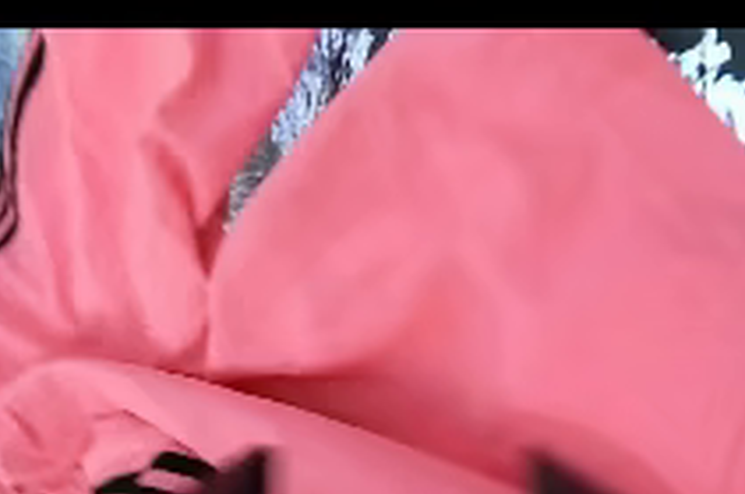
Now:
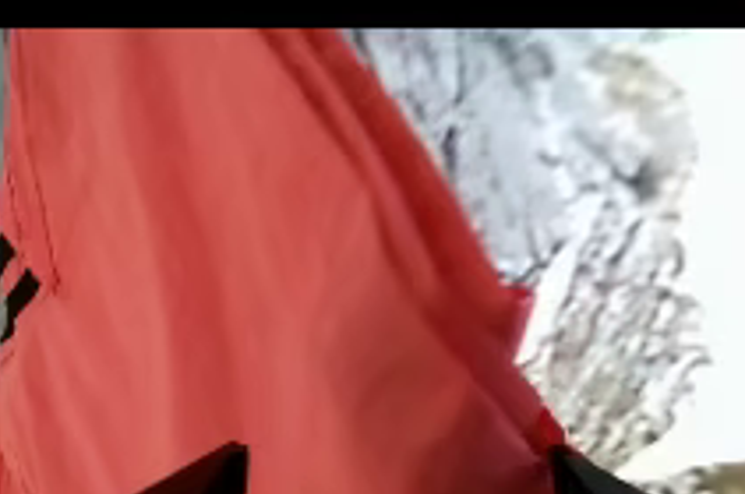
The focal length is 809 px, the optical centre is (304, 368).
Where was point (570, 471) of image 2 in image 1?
on the gripper
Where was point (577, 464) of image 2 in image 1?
on the gripper
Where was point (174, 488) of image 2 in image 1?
on the gripper
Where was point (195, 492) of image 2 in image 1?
on the gripper
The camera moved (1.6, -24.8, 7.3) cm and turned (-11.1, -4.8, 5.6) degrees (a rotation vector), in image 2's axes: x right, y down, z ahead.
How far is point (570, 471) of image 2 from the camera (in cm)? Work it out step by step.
Match in image 1: it moves with the camera, so can't triangulate
Depth ≈ 15.2 cm
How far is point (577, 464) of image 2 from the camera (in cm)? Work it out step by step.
Match in image 1: it moves with the camera, so can't triangulate
Depth ≈ 15.4 cm
